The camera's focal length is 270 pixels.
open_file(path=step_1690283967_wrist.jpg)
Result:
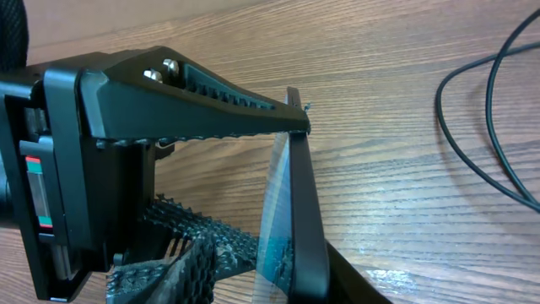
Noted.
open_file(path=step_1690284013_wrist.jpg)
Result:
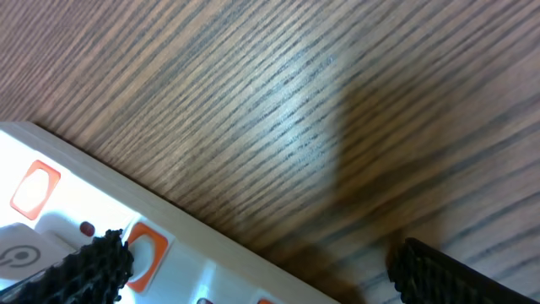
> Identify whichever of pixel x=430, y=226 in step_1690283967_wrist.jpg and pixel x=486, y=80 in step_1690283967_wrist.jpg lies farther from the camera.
Pixel x=486, y=80 in step_1690283967_wrist.jpg is farther.
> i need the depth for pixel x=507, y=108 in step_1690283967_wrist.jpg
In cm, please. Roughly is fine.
Looks like 27 cm.
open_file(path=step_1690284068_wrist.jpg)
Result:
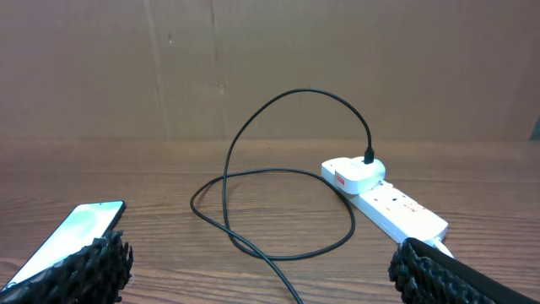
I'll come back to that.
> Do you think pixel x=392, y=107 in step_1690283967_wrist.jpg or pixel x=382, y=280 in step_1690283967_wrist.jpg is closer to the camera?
Pixel x=382, y=280 in step_1690283967_wrist.jpg, it seems.
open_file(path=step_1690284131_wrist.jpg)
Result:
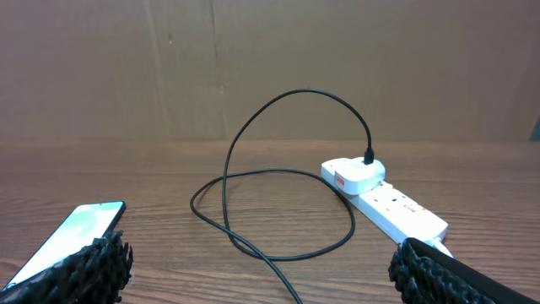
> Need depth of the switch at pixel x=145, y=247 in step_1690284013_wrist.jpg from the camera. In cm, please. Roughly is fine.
Close to 10 cm.
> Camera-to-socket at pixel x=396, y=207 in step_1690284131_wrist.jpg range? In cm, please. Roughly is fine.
I'd estimate 36 cm.
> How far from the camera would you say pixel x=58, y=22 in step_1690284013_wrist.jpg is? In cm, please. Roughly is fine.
Maybe 13 cm.
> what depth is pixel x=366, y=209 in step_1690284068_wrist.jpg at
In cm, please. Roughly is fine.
The depth is 38 cm.
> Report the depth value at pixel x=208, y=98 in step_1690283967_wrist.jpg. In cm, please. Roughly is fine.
Estimated at 10 cm.
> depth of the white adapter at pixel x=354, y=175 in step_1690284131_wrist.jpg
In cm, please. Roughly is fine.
Estimated at 38 cm.
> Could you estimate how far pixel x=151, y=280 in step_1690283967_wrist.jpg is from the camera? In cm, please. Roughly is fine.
That's 13 cm.
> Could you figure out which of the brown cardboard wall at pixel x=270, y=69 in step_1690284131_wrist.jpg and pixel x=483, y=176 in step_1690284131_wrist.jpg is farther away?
The brown cardboard wall at pixel x=270, y=69 in step_1690284131_wrist.jpg, I'd say.
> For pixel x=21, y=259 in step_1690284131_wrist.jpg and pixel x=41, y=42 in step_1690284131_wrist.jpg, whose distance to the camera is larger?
I think pixel x=41, y=42 in step_1690284131_wrist.jpg.
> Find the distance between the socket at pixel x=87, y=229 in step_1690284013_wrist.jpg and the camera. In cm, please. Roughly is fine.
It's roughly 11 cm from the lens.
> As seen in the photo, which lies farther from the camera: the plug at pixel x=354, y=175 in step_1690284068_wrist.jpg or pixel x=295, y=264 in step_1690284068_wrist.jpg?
Probably the plug at pixel x=354, y=175 in step_1690284068_wrist.jpg.
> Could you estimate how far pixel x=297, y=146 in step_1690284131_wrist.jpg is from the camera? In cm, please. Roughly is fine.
Somewhere near 60 cm.
